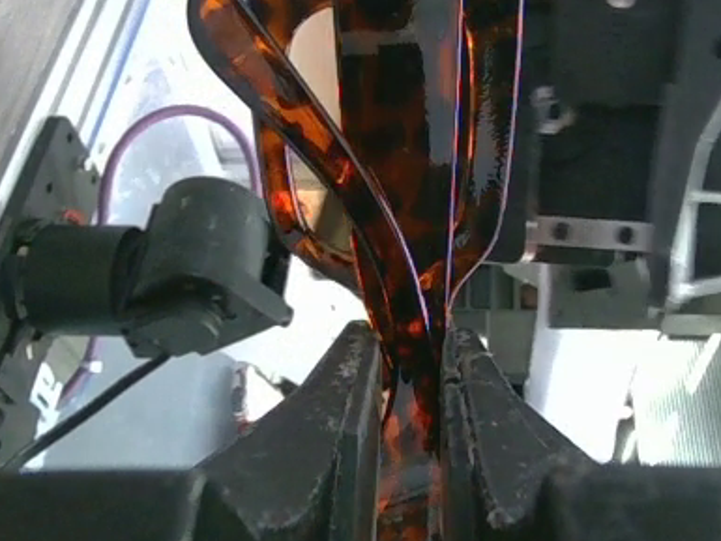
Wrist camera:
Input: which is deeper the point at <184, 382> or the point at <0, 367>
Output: point at <184, 382>
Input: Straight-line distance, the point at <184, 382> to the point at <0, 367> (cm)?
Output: 30.0
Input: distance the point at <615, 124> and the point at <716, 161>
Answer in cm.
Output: 3.7
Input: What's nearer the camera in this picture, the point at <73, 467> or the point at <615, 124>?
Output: point at <615, 124>
